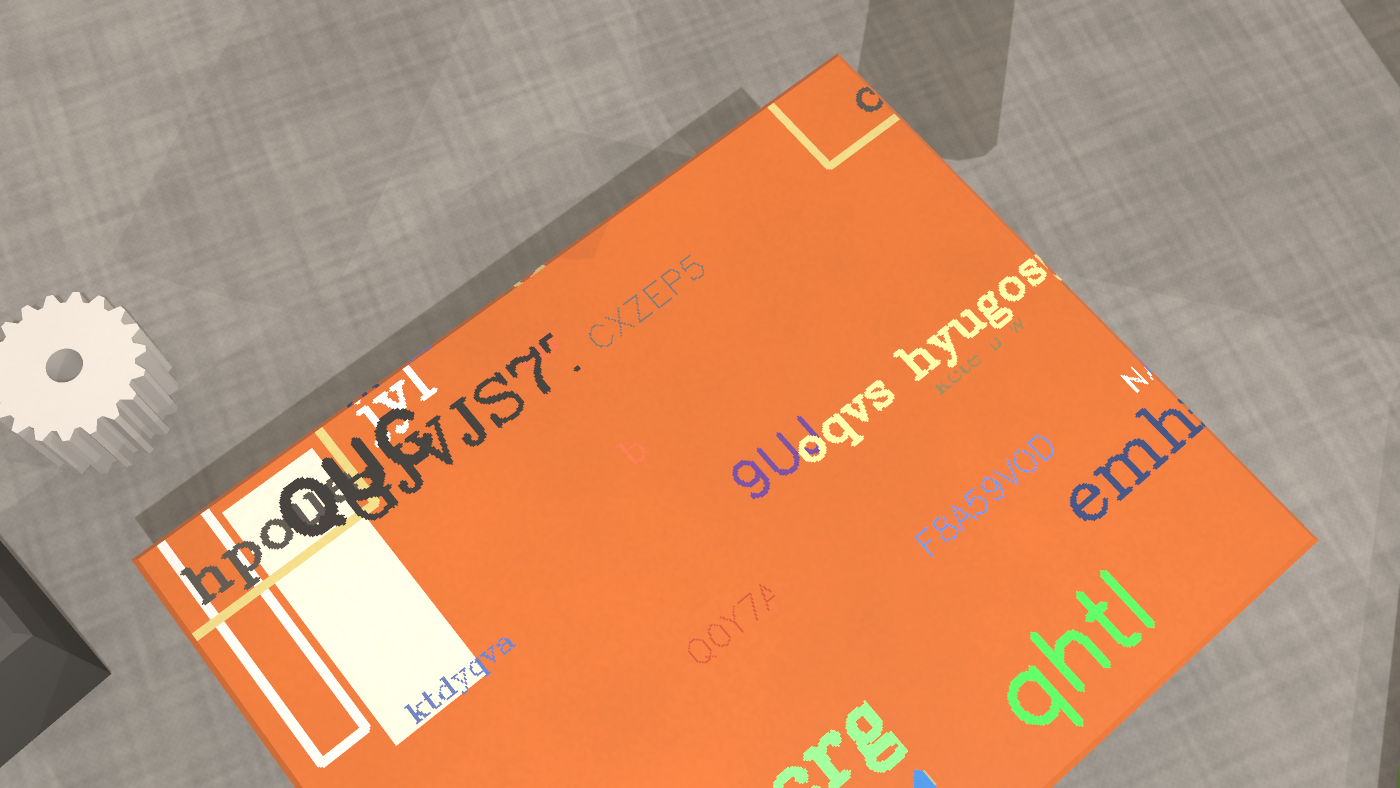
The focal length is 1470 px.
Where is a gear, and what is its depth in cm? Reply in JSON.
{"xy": [83, 383], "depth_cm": 21.7}
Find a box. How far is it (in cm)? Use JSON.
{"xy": [737, 505], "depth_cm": 18.9}
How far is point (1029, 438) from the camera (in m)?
0.194
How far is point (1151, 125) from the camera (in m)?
0.257
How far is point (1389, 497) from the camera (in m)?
0.234
